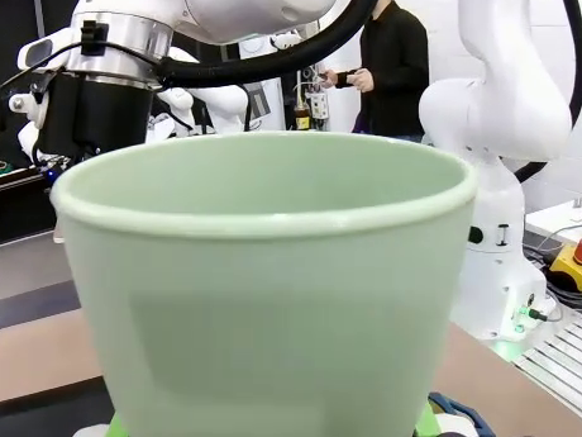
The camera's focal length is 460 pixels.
For the spot at (x=1, y=345) versus the spot at (x=111, y=177), the deeper object is the spot at (x=1, y=345).
The actual distance between the spot at (x=494, y=61) and the spot at (x=111, y=177) is close to 580 mm.
Given the spot at (x=457, y=48) and the spot at (x=290, y=362), the farther one from the lens is the spot at (x=457, y=48).
